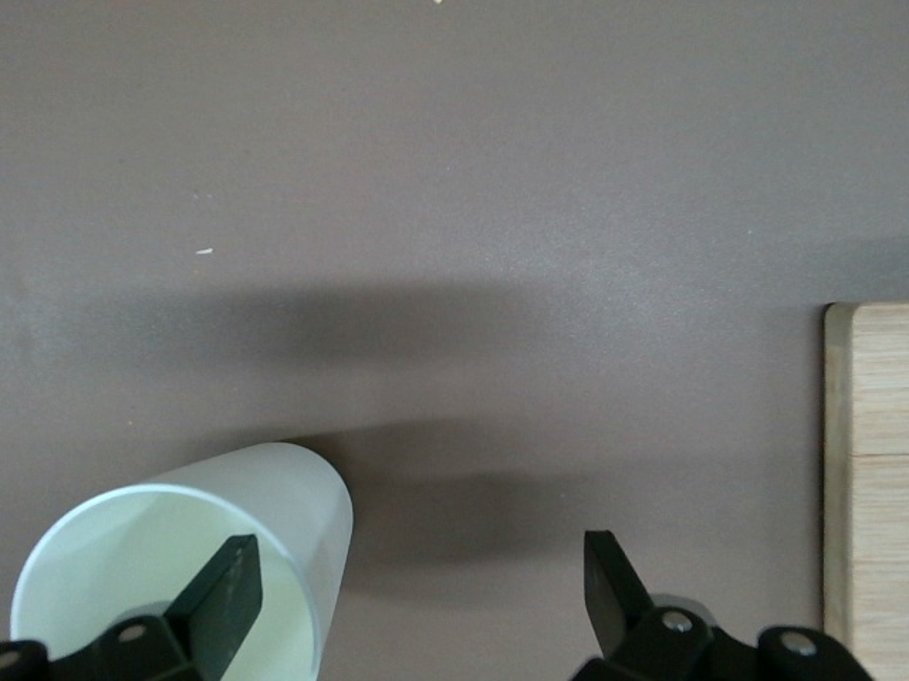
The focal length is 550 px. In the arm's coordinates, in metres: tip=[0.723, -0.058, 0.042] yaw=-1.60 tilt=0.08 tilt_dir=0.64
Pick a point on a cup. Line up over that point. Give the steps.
Cup: pixel (124, 552)
Going straight down, the gripper lands at: (434, 495)
Offset right in the image ≈ -0.088 m
Offset up in the image ≈ -0.002 m
Image right, in the arm's axes = (cos(yaw), sin(yaw)) = (cos(-1.60), sin(-1.60)) = (-0.029, -1.000)
Image up, in the arm's axes = (-sin(yaw), cos(yaw)) = (1.000, -0.029)
Move = offset right × image right + offset up × image up = -0.088 × (-0.029, -1.000) + (-0.002) × (1.000, -0.029) = (0.001, 0.088) m
New position = tip + move = (0.723, -0.058) + (0.001, 0.088) = (0.724, 0.030) m
Distance to move = √(0.001² + 0.088²) = 0.088 m
Lined up before the move (within 0.02 m)? 0.088 ≥ 0.02, so no
